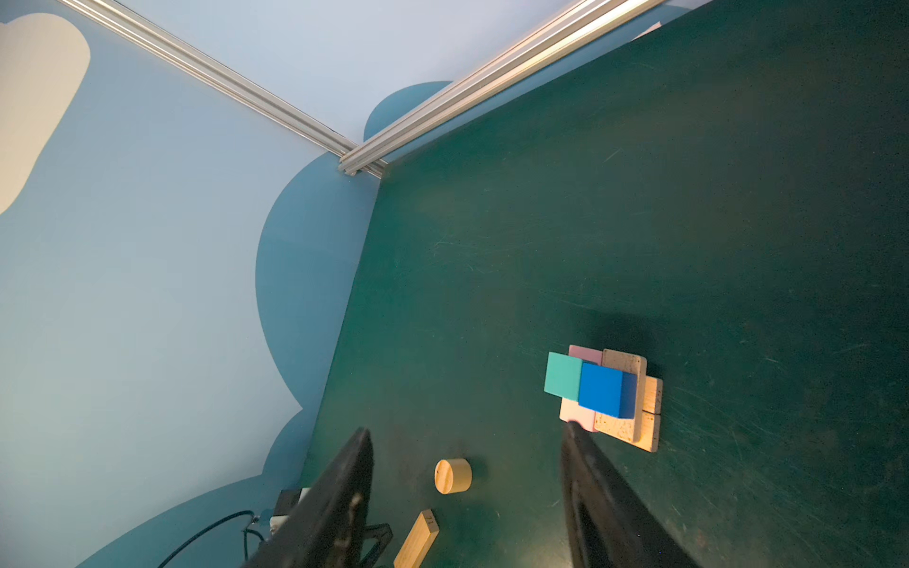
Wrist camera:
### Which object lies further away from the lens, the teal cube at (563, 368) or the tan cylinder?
the tan cylinder

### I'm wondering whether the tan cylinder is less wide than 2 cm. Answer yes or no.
no

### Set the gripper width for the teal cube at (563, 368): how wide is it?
2.7 cm

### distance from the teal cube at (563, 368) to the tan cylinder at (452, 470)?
18.0 cm

